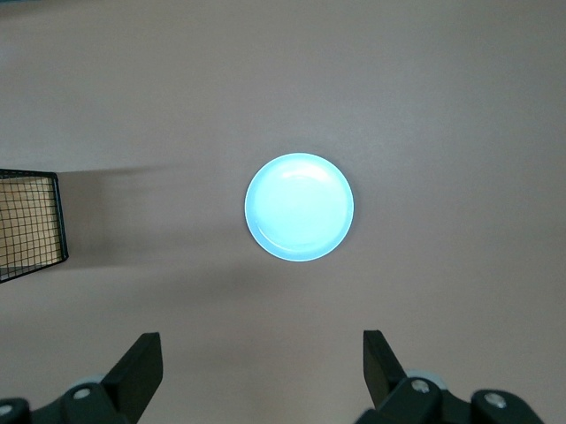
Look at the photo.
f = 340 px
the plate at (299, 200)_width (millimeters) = 187
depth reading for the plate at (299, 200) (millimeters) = 597
